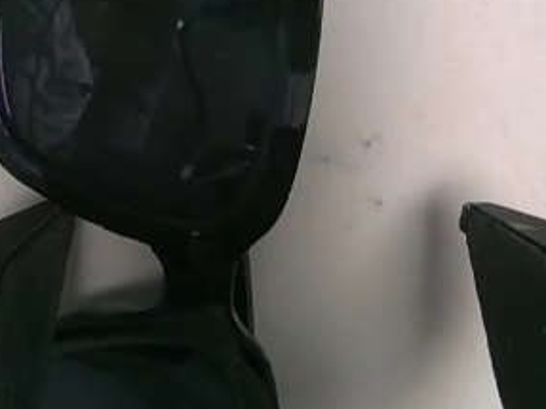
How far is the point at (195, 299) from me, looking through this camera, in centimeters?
12.5 cm.
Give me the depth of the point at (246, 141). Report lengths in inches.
4.5 in from the camera.
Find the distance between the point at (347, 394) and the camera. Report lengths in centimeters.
About 16.0 cm.
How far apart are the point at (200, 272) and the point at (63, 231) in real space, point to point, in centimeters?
2.3 cm or so.
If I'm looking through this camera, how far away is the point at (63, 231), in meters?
0.115 m or so.
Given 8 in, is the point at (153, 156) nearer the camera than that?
Yep.
